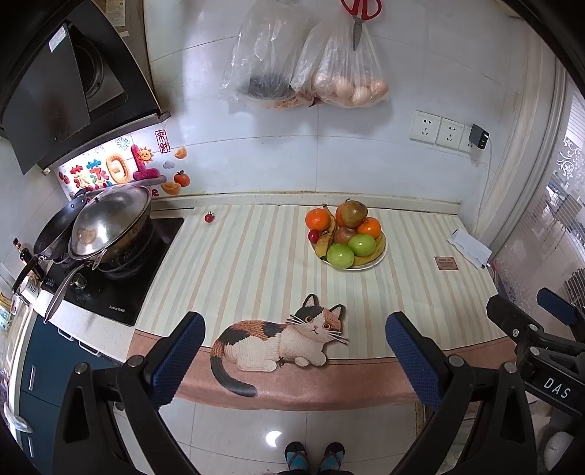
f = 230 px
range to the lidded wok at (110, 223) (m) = 0.434
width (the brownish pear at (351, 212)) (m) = 0.066
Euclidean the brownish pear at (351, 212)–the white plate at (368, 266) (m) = 0.133
